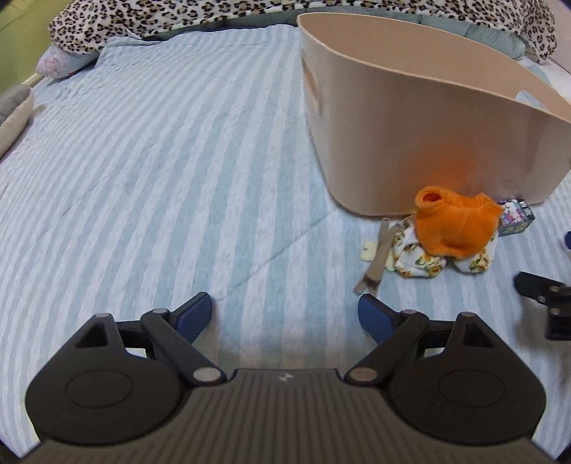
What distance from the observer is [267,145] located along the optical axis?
0.229 meters

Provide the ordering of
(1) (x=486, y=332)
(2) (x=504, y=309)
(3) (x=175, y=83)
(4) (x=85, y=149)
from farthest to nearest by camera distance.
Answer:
(3) (x=175, y=83), (4) (x=85, y=149), (2) (x=504, y=309), (1) (x=486, y=332)

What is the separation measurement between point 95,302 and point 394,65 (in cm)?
37.3

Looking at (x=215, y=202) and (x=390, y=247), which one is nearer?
(x=390, y=247)

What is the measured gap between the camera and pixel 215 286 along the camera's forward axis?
0.159 meters

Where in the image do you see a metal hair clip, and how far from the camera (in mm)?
(378,258), 163 mm

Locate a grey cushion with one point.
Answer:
(10, 108)

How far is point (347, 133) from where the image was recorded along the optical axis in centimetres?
13.6

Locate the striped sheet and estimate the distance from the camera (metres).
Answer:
[160, 160], 0.223 metres

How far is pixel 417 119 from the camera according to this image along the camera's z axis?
0.109 metres

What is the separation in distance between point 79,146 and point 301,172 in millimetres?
281

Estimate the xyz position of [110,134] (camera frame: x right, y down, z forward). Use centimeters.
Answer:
(-21.2, -11.8, 25.4)

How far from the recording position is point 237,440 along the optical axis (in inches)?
1.54

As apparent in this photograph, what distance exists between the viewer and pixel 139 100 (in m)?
0.299

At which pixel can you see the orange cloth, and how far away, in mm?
(456, 224), 131 mm

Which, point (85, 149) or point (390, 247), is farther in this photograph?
point (85, 149)

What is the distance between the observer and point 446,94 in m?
0.094

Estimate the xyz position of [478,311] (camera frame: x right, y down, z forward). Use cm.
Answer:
(13.1, 5.4, 14.1)

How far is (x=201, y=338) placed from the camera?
0.141 metres

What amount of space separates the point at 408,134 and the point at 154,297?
17.6cm

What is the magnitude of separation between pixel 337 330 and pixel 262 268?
0.060 meters
